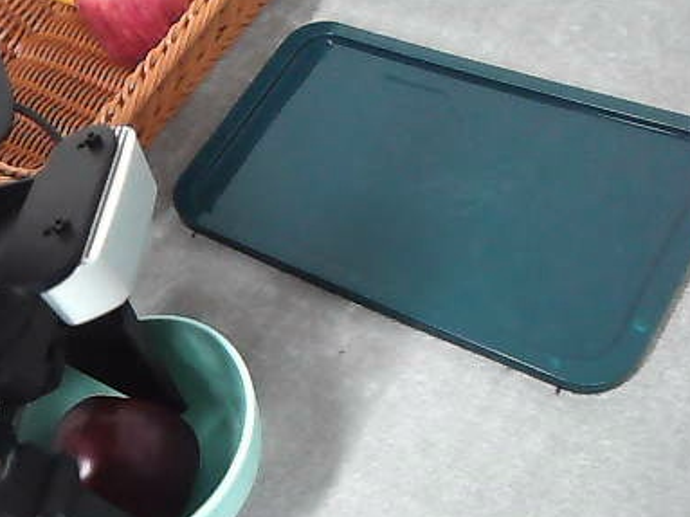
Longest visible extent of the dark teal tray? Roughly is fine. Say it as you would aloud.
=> Twenty-eight centimetres
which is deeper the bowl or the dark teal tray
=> The dark teal tray
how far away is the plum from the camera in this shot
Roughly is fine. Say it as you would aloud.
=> Thirty-two centimetres
